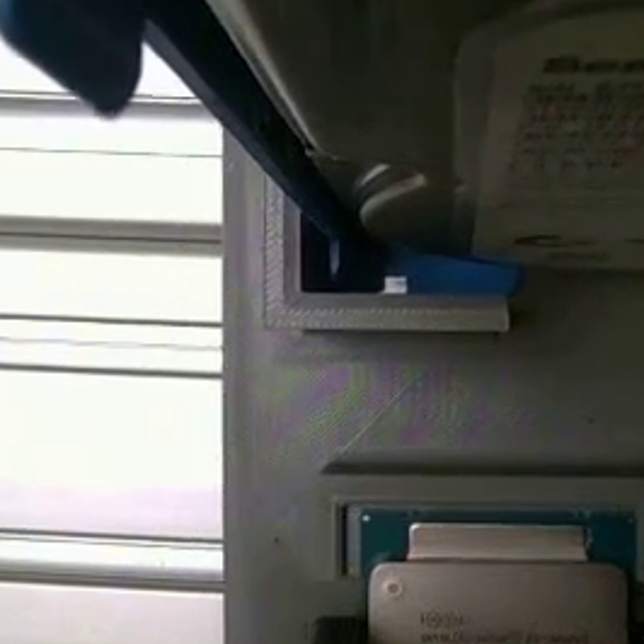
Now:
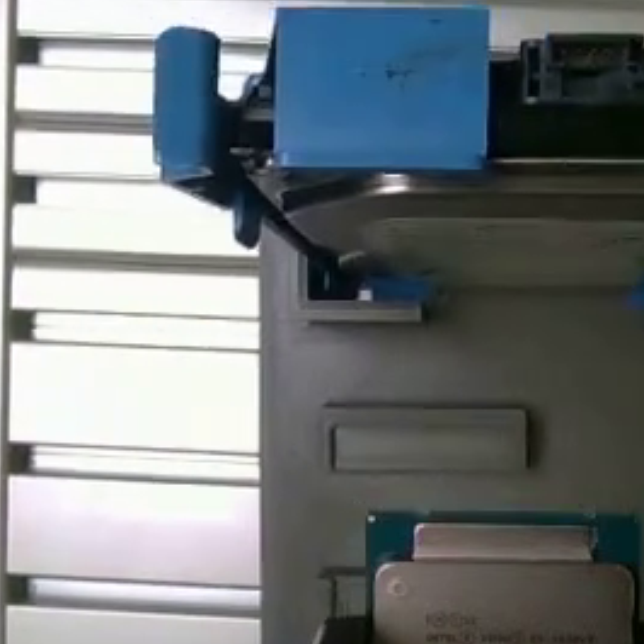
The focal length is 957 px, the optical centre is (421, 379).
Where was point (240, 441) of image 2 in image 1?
[194, 519]
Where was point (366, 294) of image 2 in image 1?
[398, 283]
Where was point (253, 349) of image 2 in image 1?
[211, 373]
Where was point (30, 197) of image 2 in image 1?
out of view
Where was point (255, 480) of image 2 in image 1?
[217, 579]
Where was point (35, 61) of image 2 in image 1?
out of view
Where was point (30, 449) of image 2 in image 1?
out of view
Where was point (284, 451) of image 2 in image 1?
[263, 537]
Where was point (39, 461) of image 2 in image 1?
out of view
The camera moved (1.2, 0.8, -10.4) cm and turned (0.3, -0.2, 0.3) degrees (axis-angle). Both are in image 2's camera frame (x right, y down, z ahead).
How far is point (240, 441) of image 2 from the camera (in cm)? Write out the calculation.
Match in image 1: (194, 519)
Lens distortion: small
Without the rotation = (194, 519) rotated by (-0.3, 0.2, -0.3) degrees = (198, 525)
Parallax in y = 525 − 441 = 84 px
Pixels from centre = 525 − 379 = 146 px
Depth = (focal length × move down − pixels from centre × move ahead) ÷ parallax = (957 × 0.8 − 146 × (-10.4)) ÷ 84 = (765.6 − (-1518.4)) ÷ 84 = 2284 ÷ 84 = 27.2 cm
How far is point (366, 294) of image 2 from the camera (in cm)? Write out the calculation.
Match in image 1: (398, 283)
Lens distortion: small
Without the rotation = (398, 283) rotated by (-0.3, 0.2, -0.3) degrees = (401, 288)
Parallax in x = 401 − 366 = 35 px
Pixels from centre = 401 − 421 = -20 px
Depth = (focal length × move right − pixels from centre × move ahead) ÷ parallax = (957 × 1.2 − (-20) × (-10.4)) ÷ 35 = (1148.4 − 208) ÷ 35 = 940.4 ÷ 35 = 26.9 cm
